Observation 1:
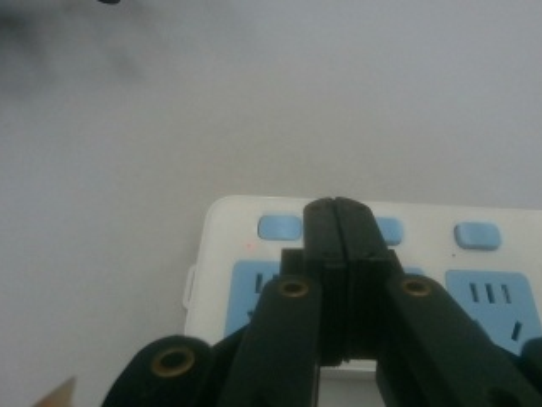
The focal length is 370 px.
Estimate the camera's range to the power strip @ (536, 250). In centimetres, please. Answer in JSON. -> {"estimate_cm": 14.6}
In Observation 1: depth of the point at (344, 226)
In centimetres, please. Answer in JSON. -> {"estimate_cm": 9.3}
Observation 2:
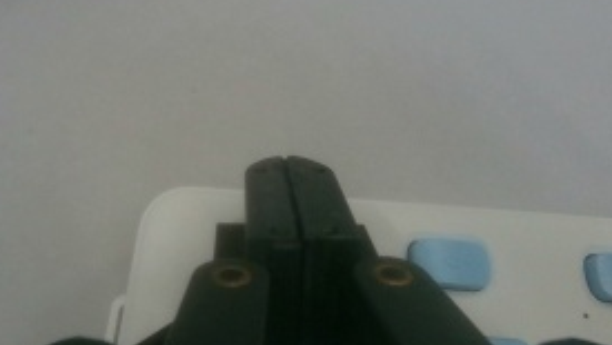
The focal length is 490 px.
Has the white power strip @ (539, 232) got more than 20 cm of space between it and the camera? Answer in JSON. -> {"estimate": false}
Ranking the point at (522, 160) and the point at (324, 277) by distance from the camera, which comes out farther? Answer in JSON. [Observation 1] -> {"estimate": "point at (522, 160)"}
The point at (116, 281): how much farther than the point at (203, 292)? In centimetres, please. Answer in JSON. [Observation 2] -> {"estimate_cm": 6.9}
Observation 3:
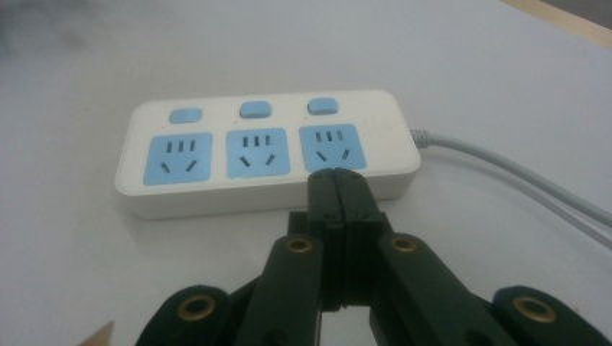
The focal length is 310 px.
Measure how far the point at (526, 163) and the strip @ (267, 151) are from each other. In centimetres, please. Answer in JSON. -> {"estimate_cm": 18.2}
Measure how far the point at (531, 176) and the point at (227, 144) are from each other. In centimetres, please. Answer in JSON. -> {"estimate_cm": 19.1}
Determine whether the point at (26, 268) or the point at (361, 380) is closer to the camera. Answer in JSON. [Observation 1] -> {"estimate": "point at (361, 380)"}
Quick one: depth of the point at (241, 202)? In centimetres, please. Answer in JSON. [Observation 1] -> {"estimate_cm": 16.4}
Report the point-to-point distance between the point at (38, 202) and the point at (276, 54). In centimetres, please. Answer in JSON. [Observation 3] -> {"estimate_cm": 20.2}
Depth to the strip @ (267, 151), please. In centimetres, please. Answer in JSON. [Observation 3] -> {"estimate_cm": 17.6}
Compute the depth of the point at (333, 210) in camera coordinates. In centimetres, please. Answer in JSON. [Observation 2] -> {"estimate_cm": 8.9}
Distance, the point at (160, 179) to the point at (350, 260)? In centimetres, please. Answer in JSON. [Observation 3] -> {"estimate_cm": 12.1}
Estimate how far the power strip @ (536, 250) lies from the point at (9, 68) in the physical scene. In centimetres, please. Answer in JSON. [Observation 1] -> {"estimate_cm": 31.9}
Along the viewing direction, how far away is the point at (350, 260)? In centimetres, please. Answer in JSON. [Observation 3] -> {"estimate_cm": 8.0}
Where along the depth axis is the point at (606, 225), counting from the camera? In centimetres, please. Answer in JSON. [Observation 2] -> {"estimate_cm": 13.0}
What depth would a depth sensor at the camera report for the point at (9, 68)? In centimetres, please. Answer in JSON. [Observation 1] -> {"estimate_cm": 25.2}
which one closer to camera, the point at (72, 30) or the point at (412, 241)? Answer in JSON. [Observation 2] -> {"estimate": "point at (412, 241)"}
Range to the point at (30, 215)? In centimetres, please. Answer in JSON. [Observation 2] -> {"estimate_cm": 14.0}
